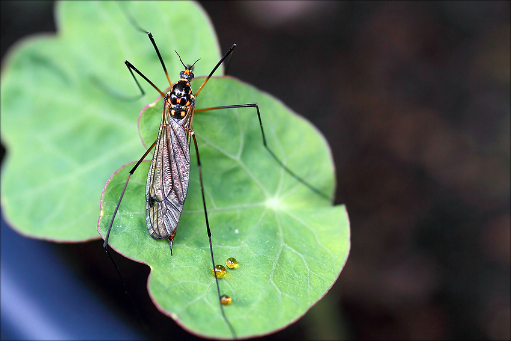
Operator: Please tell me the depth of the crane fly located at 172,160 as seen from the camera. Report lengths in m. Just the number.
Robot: 0.057
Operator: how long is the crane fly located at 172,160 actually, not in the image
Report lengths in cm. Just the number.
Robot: 3.0
